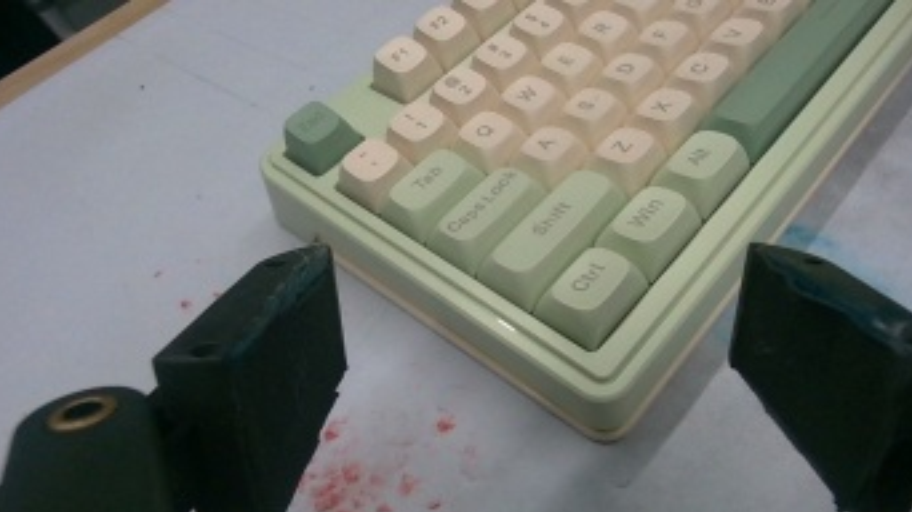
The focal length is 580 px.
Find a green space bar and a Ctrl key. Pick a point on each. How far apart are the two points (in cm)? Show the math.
Green space bar: pixel (758, 108), depth ≈ 15.3 cm
Ctrl key: pixel (324, 137), depth ≈ 17.2 cm
Offset in the image plane ≈ 12.2 cm
Depth offset = 17.2 − 15.3 = 1.9 cm
Total distance = √(offset in the image plane² + depth offset²) = √(12.2² + 1.9²) = 12.3 cm
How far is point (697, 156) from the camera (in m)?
0.148
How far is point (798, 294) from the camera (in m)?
0.089
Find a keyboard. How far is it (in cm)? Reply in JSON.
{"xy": [561, 153], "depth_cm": 15.6}
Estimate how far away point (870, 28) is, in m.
0.173
